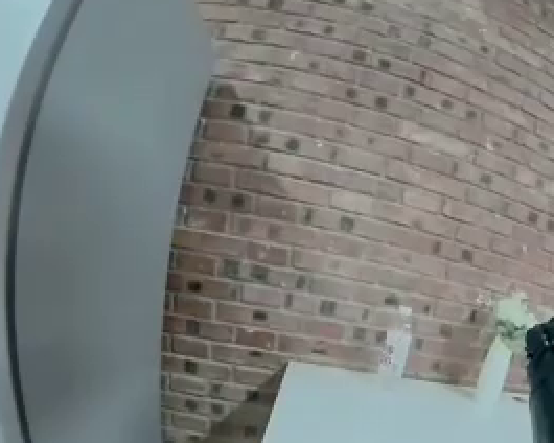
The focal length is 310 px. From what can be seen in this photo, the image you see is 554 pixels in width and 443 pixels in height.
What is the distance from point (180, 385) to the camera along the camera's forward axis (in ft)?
2.831

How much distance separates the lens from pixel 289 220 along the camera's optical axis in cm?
87.1

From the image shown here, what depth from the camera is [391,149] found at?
863mm

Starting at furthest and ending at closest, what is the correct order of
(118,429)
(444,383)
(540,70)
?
(540,70)
(444,383)
(118,429)

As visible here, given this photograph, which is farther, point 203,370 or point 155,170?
point 203,370

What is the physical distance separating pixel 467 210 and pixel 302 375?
2.164ft

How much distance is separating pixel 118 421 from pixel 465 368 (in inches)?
37.01

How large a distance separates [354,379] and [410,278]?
325mm

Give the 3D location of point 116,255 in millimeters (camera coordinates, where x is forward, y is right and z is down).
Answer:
(590, -291, 48)

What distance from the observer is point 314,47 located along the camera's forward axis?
914 mm

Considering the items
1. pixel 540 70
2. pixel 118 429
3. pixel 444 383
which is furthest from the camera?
pixel 540 70

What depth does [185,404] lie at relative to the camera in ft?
2.810

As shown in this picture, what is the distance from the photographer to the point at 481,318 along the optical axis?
30.68 inches

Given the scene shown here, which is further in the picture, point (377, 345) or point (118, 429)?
point (377, 345)

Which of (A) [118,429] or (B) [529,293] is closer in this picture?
(A) [118,429]

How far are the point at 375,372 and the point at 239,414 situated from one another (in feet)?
1.399

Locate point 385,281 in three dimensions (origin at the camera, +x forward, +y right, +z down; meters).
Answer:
(0.826, 0.291, 0.154)

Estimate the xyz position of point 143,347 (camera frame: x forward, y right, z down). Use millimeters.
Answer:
(713, -323, 267)

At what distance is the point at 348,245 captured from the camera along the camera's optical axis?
33.37 inches

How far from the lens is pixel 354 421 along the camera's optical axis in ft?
1.712

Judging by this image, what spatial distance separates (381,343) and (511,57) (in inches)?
39.84

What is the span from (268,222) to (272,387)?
0.459 metres

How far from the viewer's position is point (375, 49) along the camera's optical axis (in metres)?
0.898
